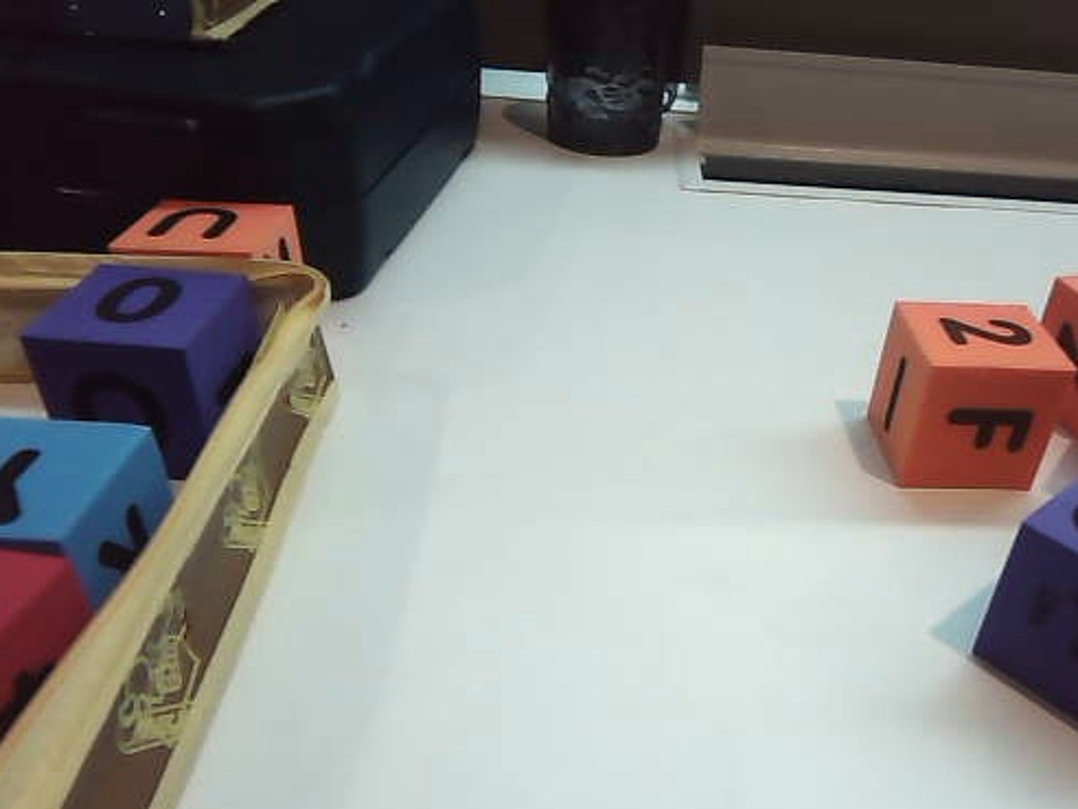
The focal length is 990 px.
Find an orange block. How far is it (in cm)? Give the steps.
Position in the image: (971, 378)
Opposite edges: (873, 392), (1064, 397)
Size in the image = sqrt((1064 - 873)^2 + (397 - 392)^2) = 191 px
True size: about 7.0 cm
Depth = focal length * true size / size in the image = 990 * 7.0 / 191 = 36.3 cm
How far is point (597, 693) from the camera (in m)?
0.273
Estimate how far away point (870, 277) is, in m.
0.511
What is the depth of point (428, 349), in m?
0.417
